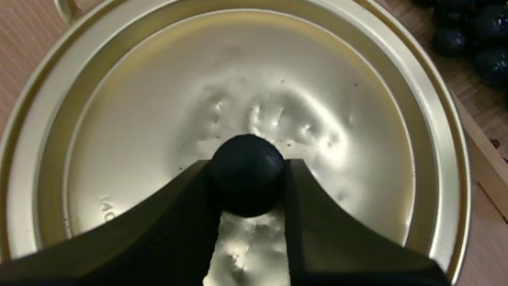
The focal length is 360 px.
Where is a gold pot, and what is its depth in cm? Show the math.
Pixel: (208, 51)
Endpoints: (21, 94), (456, 112)
Apparent size = sqrt((456 - 21)^2 + (112 - 94)^2) = 435 px
Actual size ≈ 16.7 cm
Distance from the camera = focal length * actual size / apparent size = 360 * 16.7 / 435 = 13.8 cm
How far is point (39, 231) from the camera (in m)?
0.122
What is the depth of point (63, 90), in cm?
13.1
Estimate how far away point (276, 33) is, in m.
0.147
